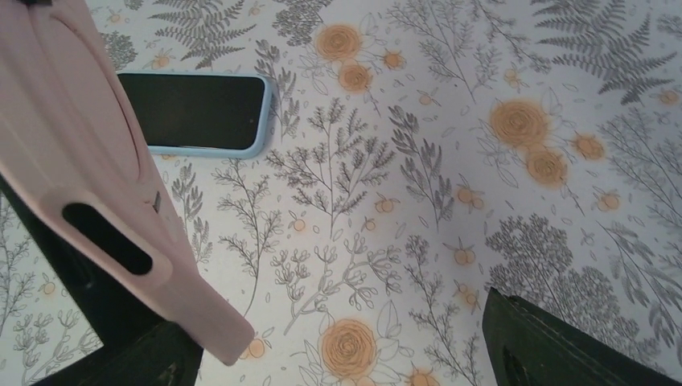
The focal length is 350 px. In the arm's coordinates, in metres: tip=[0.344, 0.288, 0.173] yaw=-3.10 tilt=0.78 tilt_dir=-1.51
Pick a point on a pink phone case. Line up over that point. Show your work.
Pink phone case: pixel (74, 152)
Where the gripper would land: (356, 318)
Error right in the image ~ -0.049 m
Error up in the image ~ 0.028 m
Image right, in the arm's axes = (cos(yaw), sin(yaw)) = (cos(-3.10), sin(-3.10)) = (-0.999, -0.042)
Image up, in the arm's axes = (-sin(yaw), cos(yaw)) = (0.042, -0.999)
Move = error right * image right + error up * image up = -0.049 * (-0.999, -0.042) + 0.028 * (0.042, -0.999) = (0.050, -0.026) m
Target = tip + move = (0.344, 0.288) + (0.050, -0.026) = (0.394, 0.262) m
Length of the move = sqrt(0.050**2 + (-0.026)**2) = 0.056 m
Already lined up (within 0.02 m)? 0.056 >= 0.02, so no
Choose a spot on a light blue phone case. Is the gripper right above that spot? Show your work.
Light blue phone case: pixel (192, 152)
Where the gripper would land: (356, 318)
Error right in the image ~ -0.136 m
Error up in the image ~ 0.130 m
Image right, in the arm's axes = (cos(yaw), sin(yaw)) = (cos(-3.10), sin(-3.10)) = (-0.999, -0.042)
Image up, in the arm's axes = (-sin(yaw), cos(yaw)) = (0.042, -0.999)
Move = error right * image right + error up * image up = -0.136 * (-0.999, -0.042) + 0.130 * (0.042, -0.999) = (0.141, -0.124) m
Target = tip + move = (0.344, 0.288) + (0.141, -0.124) = (0.485, 0.164) m
Length of the move = sqrt(0.141**2 + (-0.124)**2) = 0.188 m
Lined up (within 0.02 m)? 0.188 >= 0.02, so no
